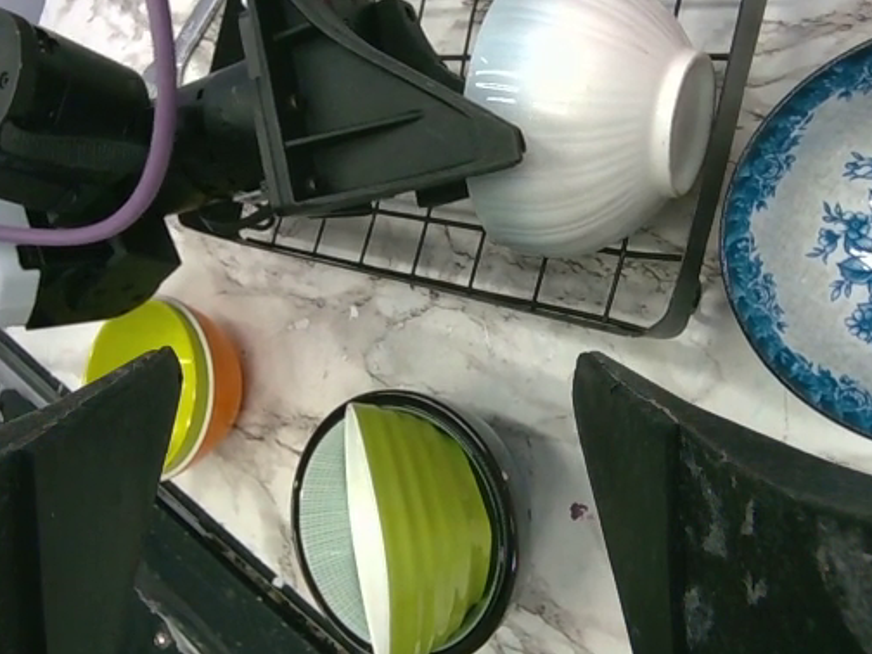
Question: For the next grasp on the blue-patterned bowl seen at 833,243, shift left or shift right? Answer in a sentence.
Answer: The side of the gripper that the blue-patterned bowl seen at 833,243 is on is the right.

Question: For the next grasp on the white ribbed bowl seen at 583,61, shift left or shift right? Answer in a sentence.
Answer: The side of the gripper that the white ribbed bowl seen at 583,61 is on is the right.

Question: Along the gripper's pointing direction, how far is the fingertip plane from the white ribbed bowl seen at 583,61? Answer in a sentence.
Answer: Counting only the direction the gripper points, the white ribbed bowl seen at 583,61 is ahead of the jaw tips by 12.2 cm.

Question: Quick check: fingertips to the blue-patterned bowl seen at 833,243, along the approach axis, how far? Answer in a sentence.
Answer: Along where the gripper points, the separation between its tips and the blue-patterned bowl seen at 833,243 is 7.7 cm.

